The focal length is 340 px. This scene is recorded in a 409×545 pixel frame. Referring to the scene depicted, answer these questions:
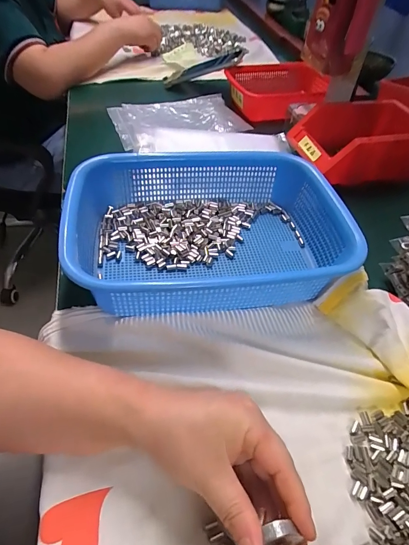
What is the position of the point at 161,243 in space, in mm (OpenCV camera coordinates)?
(-50, -34, 391)

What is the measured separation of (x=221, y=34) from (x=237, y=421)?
101.8cm

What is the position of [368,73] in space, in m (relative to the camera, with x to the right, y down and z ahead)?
(0.386, -0.468, 0.794)

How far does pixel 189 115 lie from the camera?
645mm

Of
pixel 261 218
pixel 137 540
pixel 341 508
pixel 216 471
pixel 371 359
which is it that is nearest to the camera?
pixel 216 471

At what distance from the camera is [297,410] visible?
0.962ft

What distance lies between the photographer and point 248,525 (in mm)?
193

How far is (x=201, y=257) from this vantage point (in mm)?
387

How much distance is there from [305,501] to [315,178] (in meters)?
0.328

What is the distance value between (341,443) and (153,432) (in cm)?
16.3

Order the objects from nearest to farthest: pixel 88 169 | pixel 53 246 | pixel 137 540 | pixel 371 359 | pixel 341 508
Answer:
pixel 137 540 < pixel 341 508 < pixel 371 359 < pixel 88 169 < pixel 53 246

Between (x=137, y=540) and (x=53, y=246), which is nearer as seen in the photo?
(x=137, y=540)

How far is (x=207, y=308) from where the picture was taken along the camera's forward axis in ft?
1.090

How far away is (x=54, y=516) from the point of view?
0.765ft

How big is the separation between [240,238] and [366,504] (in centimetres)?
28.0

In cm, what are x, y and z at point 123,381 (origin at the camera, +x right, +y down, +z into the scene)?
(-5.7, 7.7, 23.8)

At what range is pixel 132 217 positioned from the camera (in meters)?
0.418

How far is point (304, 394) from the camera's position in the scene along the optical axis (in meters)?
0.296

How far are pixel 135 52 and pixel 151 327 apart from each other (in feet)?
2.624

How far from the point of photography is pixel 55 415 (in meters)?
0.235

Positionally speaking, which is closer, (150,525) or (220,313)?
(150,525)

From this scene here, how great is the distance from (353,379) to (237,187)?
26.8 centimetres

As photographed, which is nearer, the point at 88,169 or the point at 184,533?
the point at 184,533
